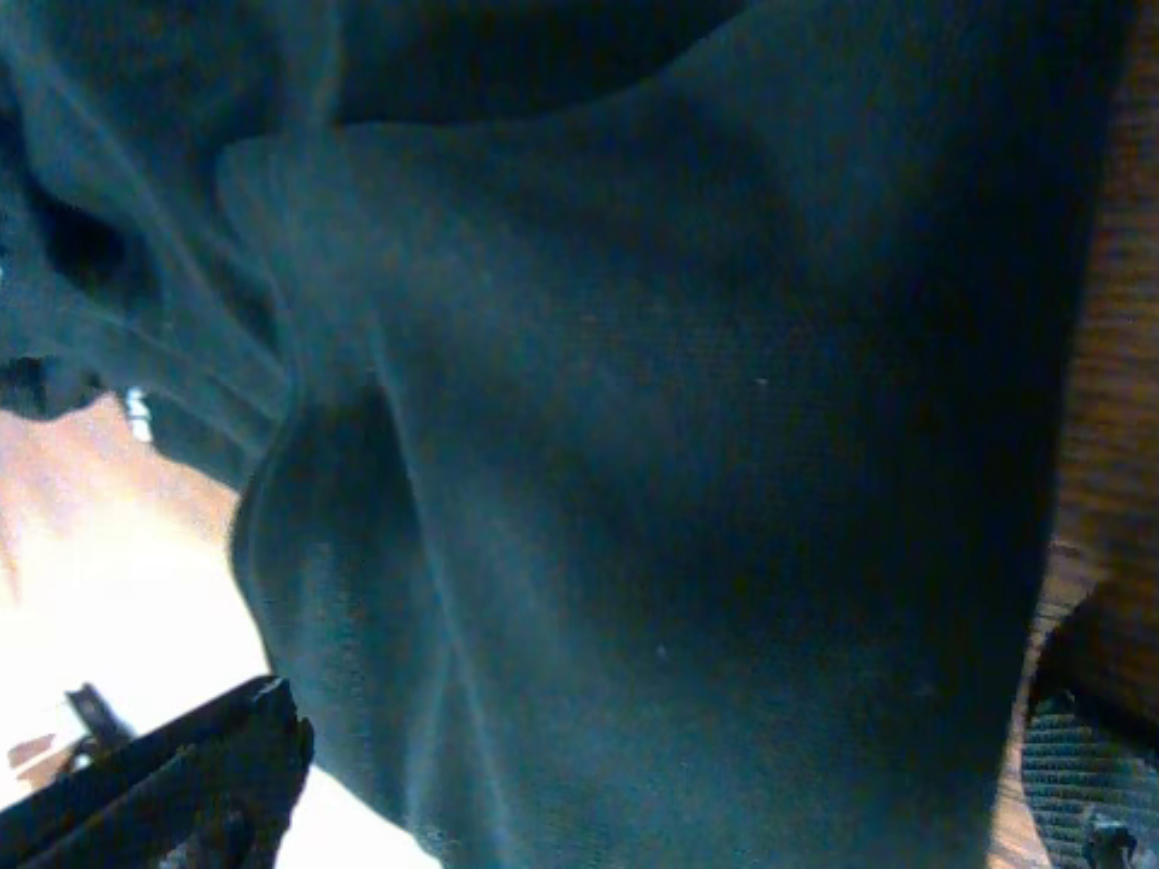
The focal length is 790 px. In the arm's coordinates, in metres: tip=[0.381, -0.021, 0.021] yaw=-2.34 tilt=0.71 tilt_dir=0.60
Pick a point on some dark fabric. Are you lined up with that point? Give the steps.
Dark fabric: at (580, 281)
Going straight down, the gripper lands at: (714, 682)
Error right in the image ≈ -0.025 m
Error up in the image ≈ 0.049 m
Image right, in the arm's axes = (cos(yaw), sin(yaw)) = (cos(-2.34), sin(-2.34)) = (-0.696, -0.718)
Image up, in the arm's axes = (-sin(yaw), cos(yaw)) = (0.718, -0.696)
Move = error right × image right + error up × image up = -0.025 × (-0.696, -0.718) + 0.049 × (0.718, -0.696) = (0.053, -0.016) m
Goal = tip + move = (0.381, -0.021) + (0.053, -0.016) = (0.434, -0.037) m
Distance to move = √(0.053² + (-0.016)²) = 0.055 m
Lined up (within 0.02 m)? 0.055 ≥ 0.02, so no
